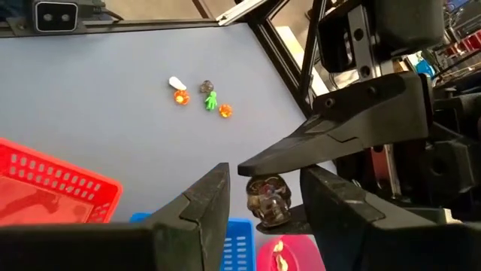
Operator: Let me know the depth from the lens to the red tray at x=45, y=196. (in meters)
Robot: 0.244 m.
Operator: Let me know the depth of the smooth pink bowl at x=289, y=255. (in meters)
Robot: 0.399 m.
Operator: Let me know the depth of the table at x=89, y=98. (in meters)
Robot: 0.309 m.
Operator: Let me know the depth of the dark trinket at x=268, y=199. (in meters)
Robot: 0.100 m.
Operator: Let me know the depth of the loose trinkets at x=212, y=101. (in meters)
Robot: 0.420 m.
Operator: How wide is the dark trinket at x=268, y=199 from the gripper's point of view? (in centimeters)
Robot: It measures about 1.8 cm.
